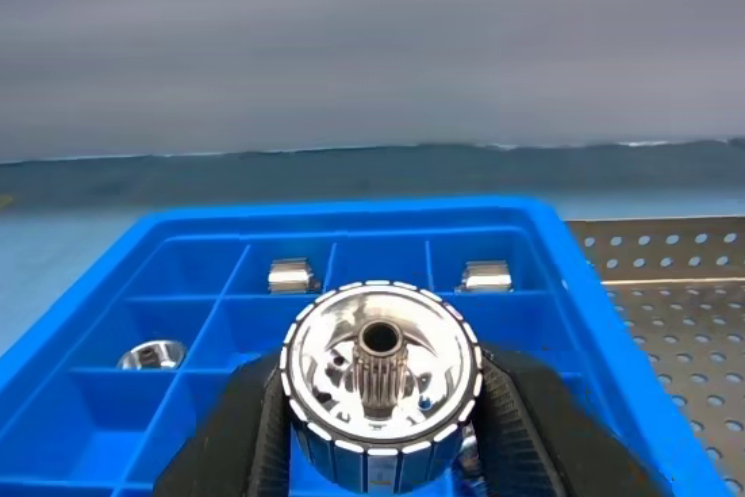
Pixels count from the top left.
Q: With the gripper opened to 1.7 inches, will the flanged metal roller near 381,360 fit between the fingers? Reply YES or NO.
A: YES
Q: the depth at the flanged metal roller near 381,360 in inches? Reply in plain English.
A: In this image, the depth of the flanged metal roller near 381,360 is roughly 3.4 inches.
